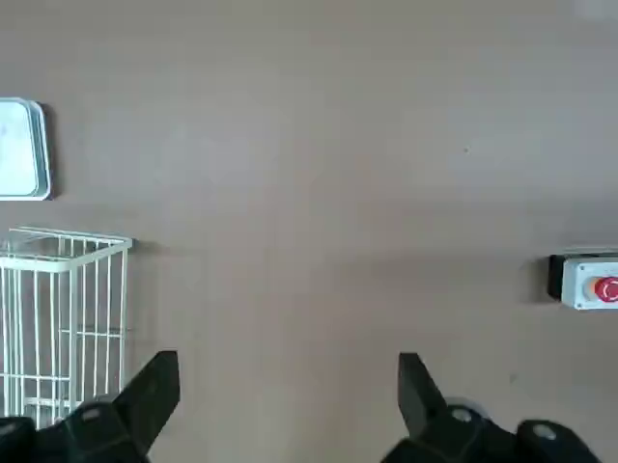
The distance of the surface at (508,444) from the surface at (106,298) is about 25 inches.
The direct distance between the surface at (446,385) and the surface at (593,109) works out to 20 inches.
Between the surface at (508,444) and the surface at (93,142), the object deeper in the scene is the surface at (93,142).
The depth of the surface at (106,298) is 24 inches.
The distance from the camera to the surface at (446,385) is 25 inches.
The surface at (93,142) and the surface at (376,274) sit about 19 inches from each other.
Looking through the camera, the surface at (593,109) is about 22 inches away.
